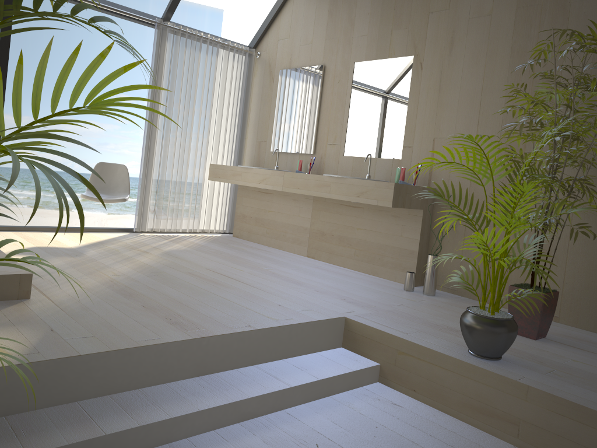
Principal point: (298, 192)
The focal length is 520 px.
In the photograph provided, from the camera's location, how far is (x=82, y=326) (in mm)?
2187

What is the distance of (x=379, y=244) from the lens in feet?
13.9

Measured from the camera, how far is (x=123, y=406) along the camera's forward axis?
6.19 feet

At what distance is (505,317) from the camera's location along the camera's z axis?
7.67 ft

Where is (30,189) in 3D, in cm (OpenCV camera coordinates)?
(-713, -8, 1373)

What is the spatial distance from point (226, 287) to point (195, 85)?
2762 mm

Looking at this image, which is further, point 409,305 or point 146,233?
point 146,233

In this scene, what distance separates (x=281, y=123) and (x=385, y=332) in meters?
3.19

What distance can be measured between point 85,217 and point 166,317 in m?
13.1

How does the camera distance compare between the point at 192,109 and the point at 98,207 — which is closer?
the point at 192,109

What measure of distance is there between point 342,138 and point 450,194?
1.26 m

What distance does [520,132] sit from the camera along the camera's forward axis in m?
2.77

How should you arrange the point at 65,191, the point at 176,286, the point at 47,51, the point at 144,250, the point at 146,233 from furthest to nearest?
1. the point at 65,191
2. the point at 146,233
3. the point at 144,250
4. the point at 176,286
5. the point at 47,51

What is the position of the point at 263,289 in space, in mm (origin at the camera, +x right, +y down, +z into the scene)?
(-226, 614, 3303)

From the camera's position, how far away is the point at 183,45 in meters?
5.19

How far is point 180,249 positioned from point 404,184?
199cm

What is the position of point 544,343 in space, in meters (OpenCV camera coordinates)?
(1.33, 0.81, 2.78)

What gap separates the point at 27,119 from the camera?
534 inches

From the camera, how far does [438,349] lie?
2.44 metres

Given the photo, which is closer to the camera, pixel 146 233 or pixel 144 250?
pixel 144 250

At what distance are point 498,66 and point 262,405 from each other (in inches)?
113

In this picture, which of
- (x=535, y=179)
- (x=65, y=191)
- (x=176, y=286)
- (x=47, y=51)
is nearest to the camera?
(x=47, y=51)

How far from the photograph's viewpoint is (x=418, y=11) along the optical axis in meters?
4.26
